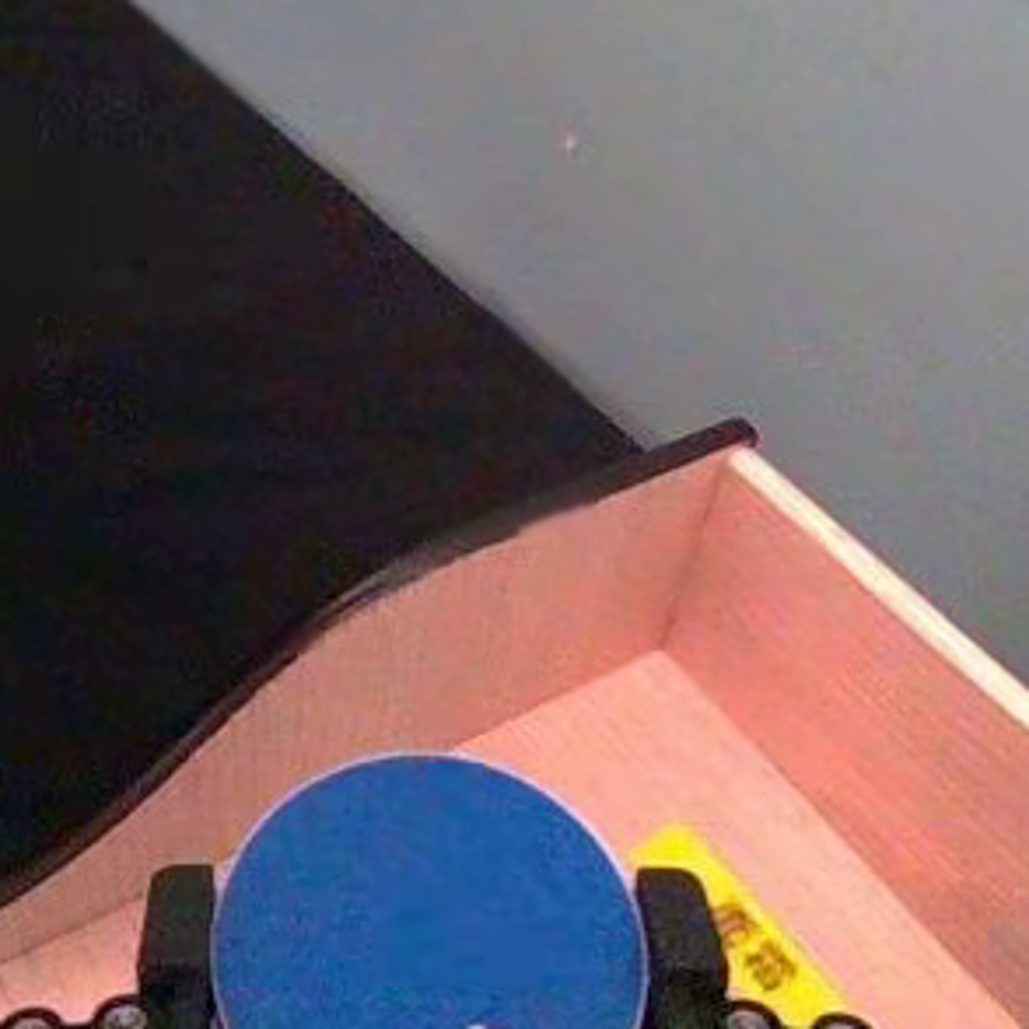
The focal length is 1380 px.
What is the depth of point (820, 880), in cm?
24.3
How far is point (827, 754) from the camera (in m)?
0.24
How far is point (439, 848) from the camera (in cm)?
15.6
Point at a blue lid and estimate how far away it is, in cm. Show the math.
Location: (428, 939)
Opposite edges: (215, 960), (642, 960)
Apparent span = 642 - 215 = 427 px
Actual span ~ 4.6 cm
Depth = focal length * actual span / apparent span = 1380 * 4.6 / 427 = 14.9 cm
